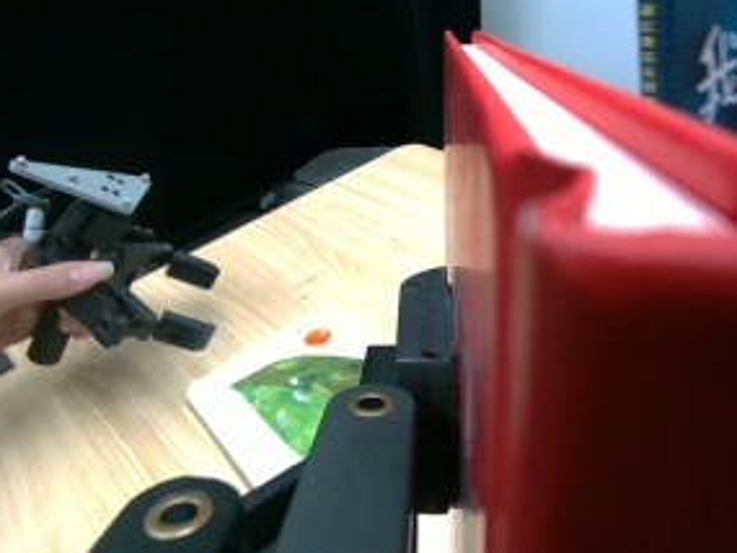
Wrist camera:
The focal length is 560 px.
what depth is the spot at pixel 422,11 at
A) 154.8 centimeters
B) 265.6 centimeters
A)

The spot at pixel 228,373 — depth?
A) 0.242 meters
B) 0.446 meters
B)

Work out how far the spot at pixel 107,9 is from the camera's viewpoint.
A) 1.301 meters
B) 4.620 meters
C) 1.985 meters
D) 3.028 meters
A)

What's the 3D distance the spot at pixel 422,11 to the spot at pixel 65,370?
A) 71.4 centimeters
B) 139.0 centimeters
B)

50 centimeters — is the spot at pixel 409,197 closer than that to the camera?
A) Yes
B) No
B)

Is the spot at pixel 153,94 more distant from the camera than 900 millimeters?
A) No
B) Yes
B)

